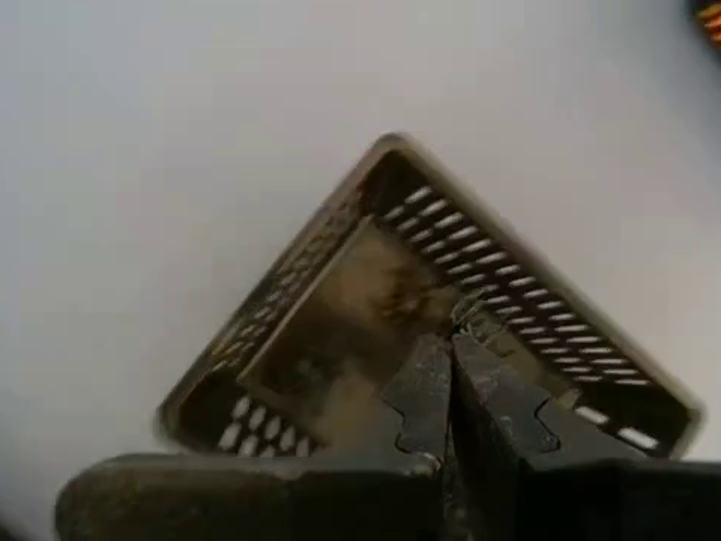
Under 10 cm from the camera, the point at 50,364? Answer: No
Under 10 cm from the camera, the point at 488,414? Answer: Yes
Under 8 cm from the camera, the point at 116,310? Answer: No
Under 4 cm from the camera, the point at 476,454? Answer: No
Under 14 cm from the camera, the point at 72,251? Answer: No
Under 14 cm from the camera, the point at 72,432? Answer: No
